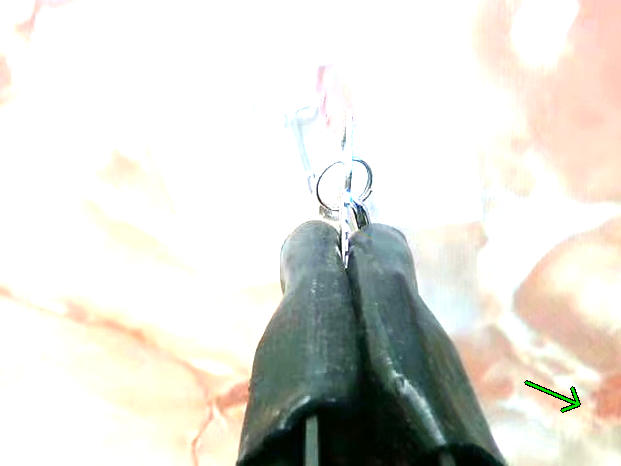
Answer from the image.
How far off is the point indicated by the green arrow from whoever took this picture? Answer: 0.168 metres.
